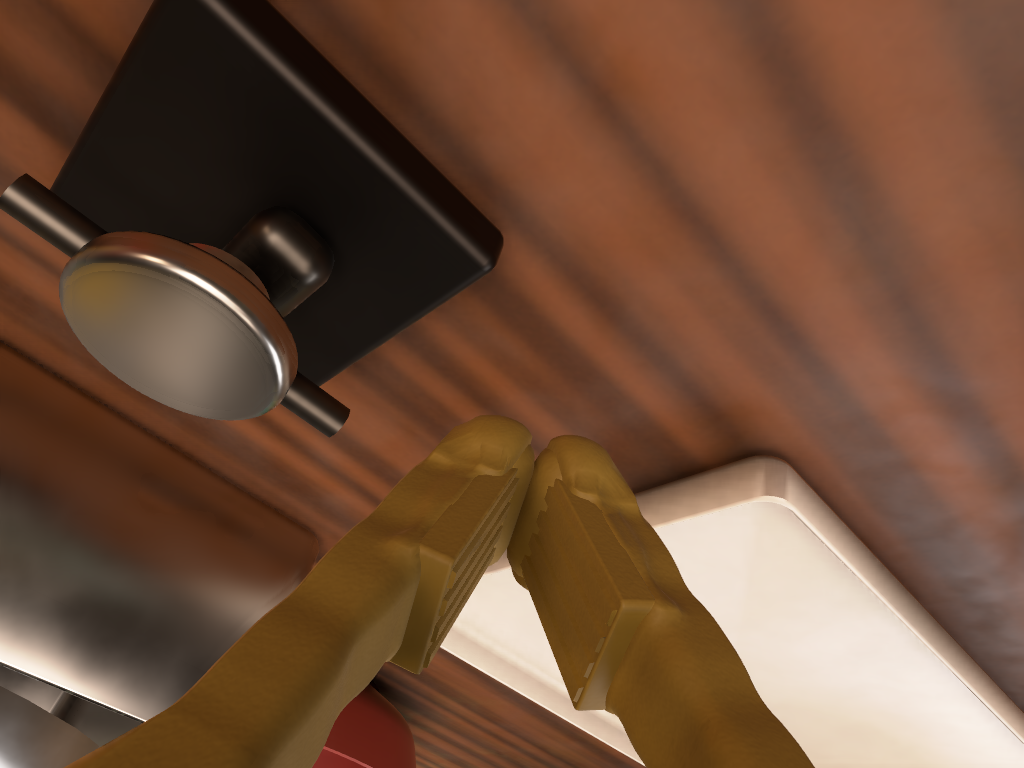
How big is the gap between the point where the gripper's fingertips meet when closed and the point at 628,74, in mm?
124

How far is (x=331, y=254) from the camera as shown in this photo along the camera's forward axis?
0.743 feet

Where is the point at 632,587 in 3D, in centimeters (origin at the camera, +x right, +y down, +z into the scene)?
(1.7, 2.9, 9.8)

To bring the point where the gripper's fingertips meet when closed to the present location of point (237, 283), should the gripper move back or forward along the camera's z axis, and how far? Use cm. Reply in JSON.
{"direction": "forward", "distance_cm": 5.0}

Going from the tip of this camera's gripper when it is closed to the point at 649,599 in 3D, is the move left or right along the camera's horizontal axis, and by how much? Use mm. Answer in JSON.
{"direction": "right", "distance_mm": 17}

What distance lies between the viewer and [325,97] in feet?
0.646

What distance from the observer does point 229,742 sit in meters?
0.063

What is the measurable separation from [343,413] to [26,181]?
0.349 ft

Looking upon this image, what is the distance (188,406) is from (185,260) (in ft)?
0.199

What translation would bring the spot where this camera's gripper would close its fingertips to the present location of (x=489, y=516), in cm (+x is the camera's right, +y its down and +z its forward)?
(-0.5, 0.1, -2.8)

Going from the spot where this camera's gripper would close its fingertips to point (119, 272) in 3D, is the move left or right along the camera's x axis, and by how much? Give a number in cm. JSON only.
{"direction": "left", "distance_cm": 10.4}

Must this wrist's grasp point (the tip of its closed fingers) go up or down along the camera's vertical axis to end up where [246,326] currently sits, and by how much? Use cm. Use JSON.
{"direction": "up", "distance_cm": 3.5}

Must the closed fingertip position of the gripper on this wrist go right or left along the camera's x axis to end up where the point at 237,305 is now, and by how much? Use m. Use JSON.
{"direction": "left", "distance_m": 0.074}

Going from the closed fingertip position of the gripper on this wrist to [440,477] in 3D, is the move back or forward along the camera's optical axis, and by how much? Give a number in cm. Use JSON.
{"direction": "back", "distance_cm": 2.3}

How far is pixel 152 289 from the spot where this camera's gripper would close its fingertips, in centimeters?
11.7

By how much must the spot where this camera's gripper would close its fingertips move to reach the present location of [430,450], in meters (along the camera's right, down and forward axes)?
(-0.042, 0.013, 0.211)

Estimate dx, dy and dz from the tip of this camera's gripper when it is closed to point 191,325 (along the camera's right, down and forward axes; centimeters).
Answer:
(-9.0, -3.6, 5.6)

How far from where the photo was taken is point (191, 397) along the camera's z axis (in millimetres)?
216

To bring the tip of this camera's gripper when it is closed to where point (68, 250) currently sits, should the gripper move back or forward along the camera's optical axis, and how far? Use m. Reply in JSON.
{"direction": "forward", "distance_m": 0.055}

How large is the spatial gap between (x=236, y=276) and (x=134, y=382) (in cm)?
6.2
